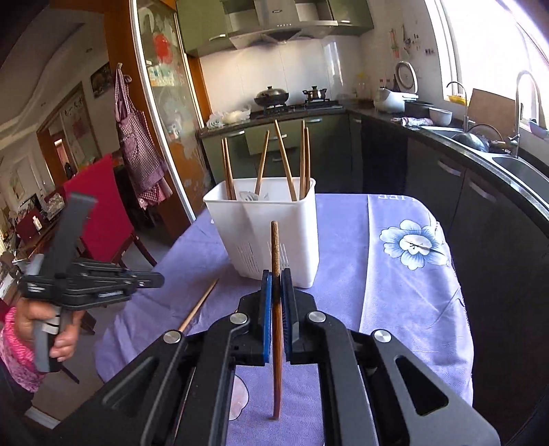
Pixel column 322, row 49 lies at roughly 158.3 centimeters from the camera.
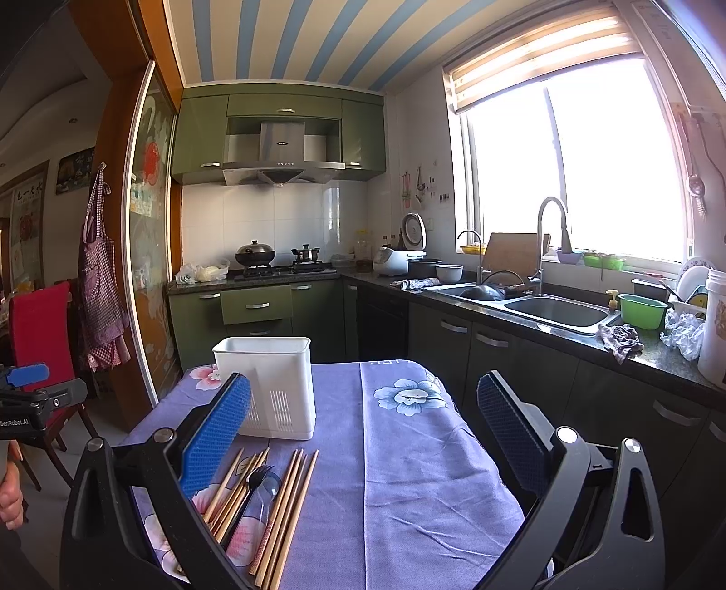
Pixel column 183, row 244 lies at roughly 201.5 centimeters from the camera.
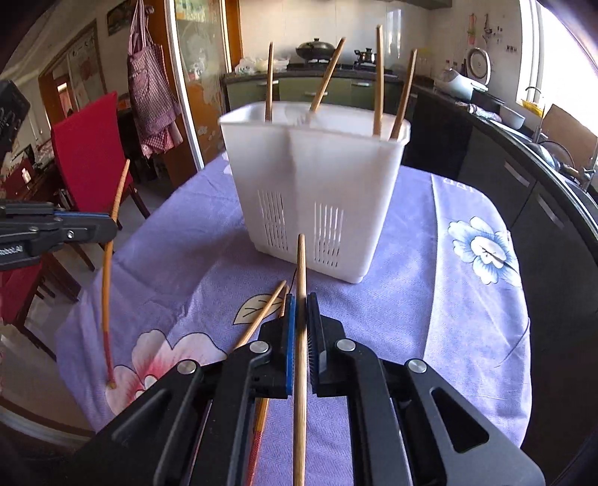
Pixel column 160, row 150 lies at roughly 112.2 centimeters from the camera.
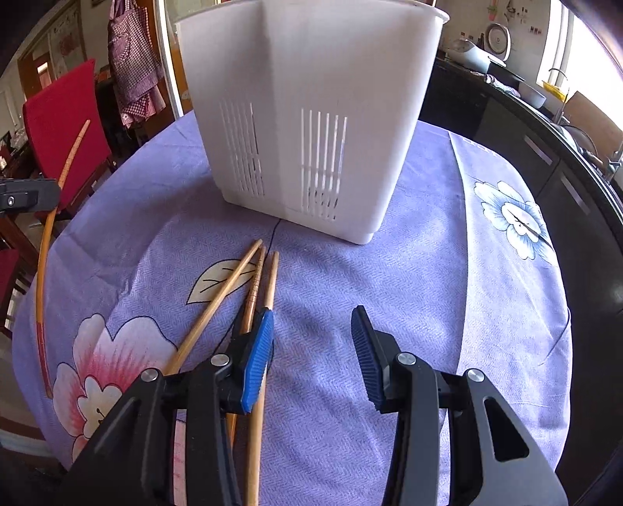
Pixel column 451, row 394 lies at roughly 6.3 centimeters from the camera.
